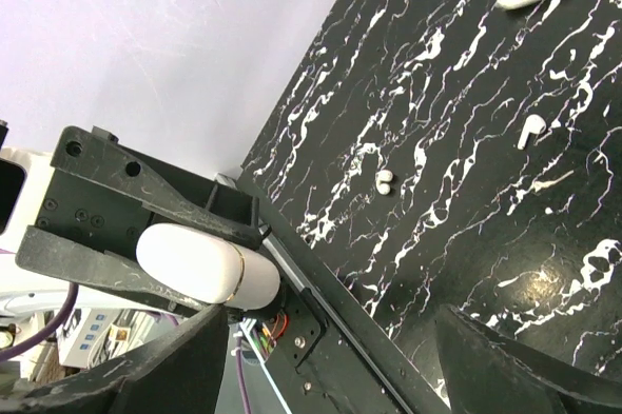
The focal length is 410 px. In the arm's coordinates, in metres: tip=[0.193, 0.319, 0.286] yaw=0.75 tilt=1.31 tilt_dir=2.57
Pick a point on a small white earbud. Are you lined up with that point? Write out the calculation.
Small white earbud: pixel (536, 125)
Where the gripper would land if it went straight down: (552, 361)
Gap right in the picture ~ 0.026 m (measured in the arm's xy plane; from this camera angle, the point appears left of the landing spot)
Gap up in the picture ~ 0.212 m
Picture right, in the arm's axes = (cos(yaw), sin(yaw)) = (cos(0.75), sin(0.75)) = (0.732, 0.682)
Picture up, in the arm's axes = (-sin(yaw), cos(yaw)) = (-0.682, 0.732)
Move = gap right * picture right + gap up * picture up = 0.026 * (0.732, 0.682) + 0.212 * (-0.682, 0.732) = (-0.126, 0.173) m
Target = tip + move = (0.193, 0.319) + (-0.126, 0.173) = (0.067, 0.492) m
Distance to move = sqrt((-0.126)**2 + 0.173**2) = 0.214 m
Lined up (within 0.02 m)? 0.214 >= 0.02, so no
